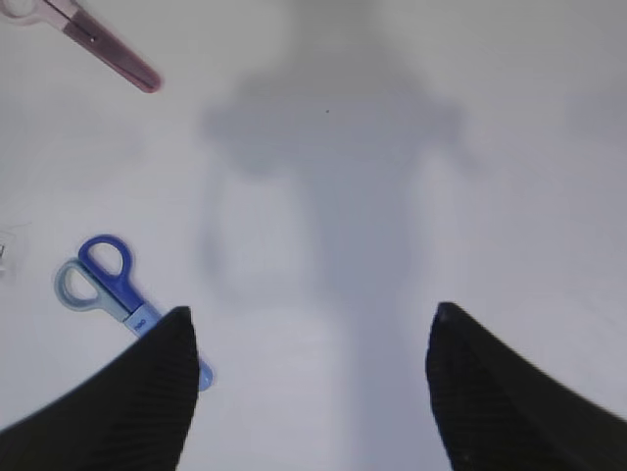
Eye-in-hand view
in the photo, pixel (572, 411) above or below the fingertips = below
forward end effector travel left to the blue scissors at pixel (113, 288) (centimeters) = 17
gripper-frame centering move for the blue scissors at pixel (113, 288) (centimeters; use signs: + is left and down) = [+12, +10]
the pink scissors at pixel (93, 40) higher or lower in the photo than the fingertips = higher
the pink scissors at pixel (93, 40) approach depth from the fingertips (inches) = 9
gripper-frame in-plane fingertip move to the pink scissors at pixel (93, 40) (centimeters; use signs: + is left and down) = [+14, -5]
